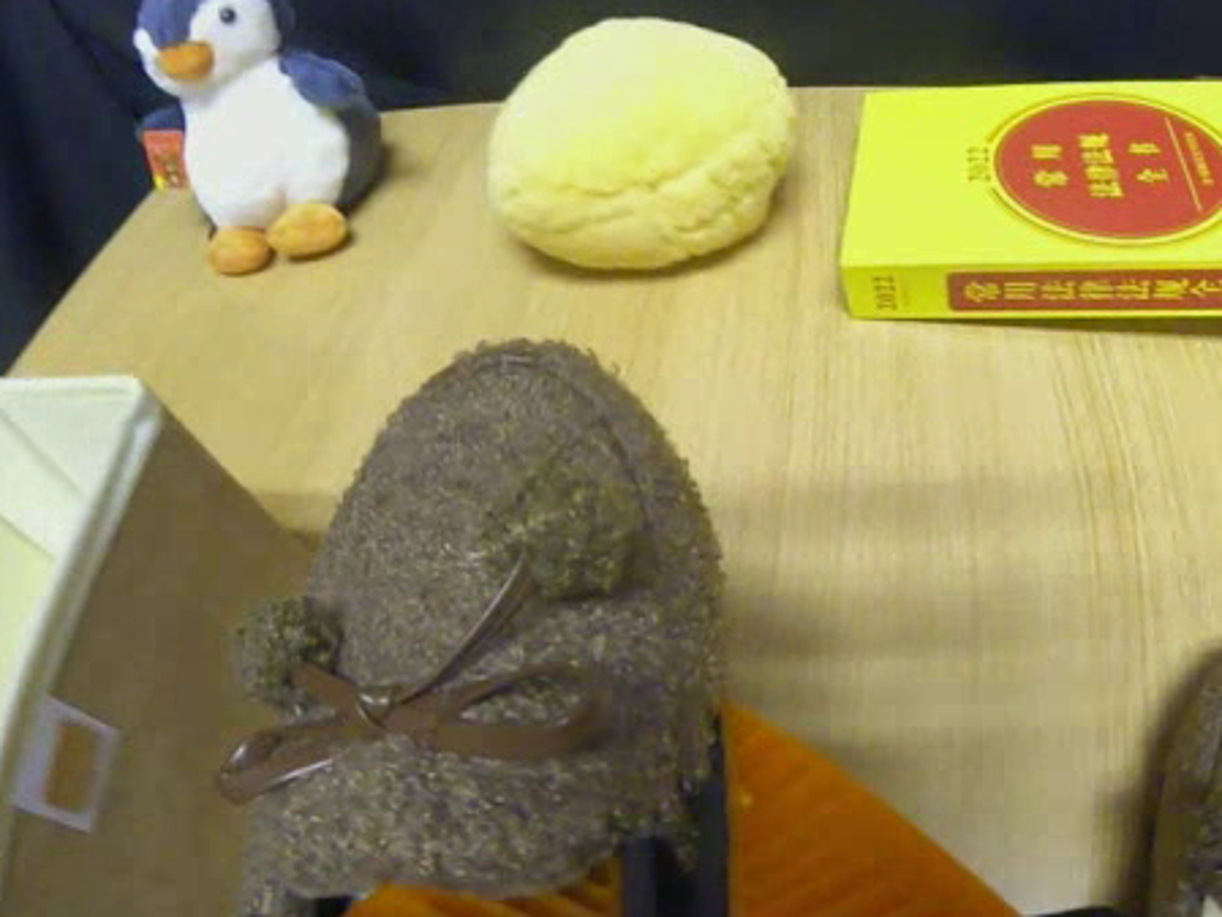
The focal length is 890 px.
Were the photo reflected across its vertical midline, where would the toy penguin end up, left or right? Right.
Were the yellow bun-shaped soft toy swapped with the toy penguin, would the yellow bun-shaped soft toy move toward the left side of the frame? Yes.
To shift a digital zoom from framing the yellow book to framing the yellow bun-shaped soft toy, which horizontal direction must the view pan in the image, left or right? Left.
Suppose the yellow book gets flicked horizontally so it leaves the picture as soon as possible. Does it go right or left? Right.
